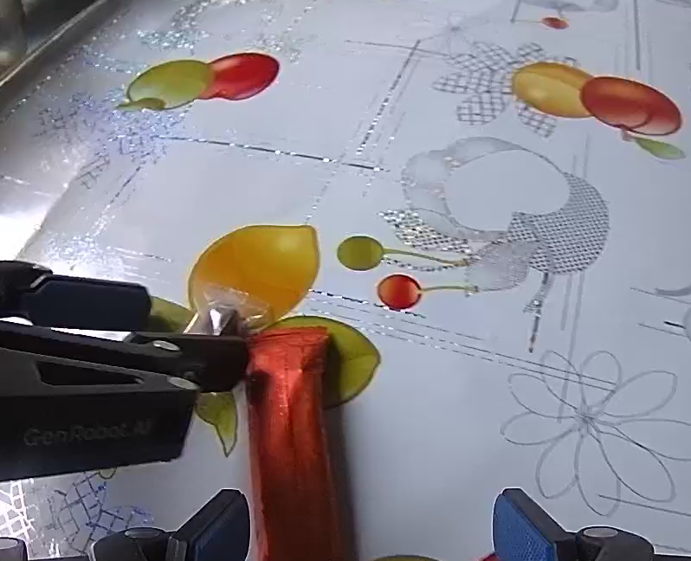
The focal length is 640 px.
The range from the camera to the spot at pixel [570, 375] is 22.3 centimeters.
The range from the camera to the spot at pixel [345, 444] is 21.1 centimeters.
The range from the camera to the spot at pixel [565, 217] is 27.5 centimeters.
The range from the camera to the spot at pixel [425, 200] is 28.5 centimeters.
The range from the camera to the spot at pixel [442, 480] is 20.0 centimeters.
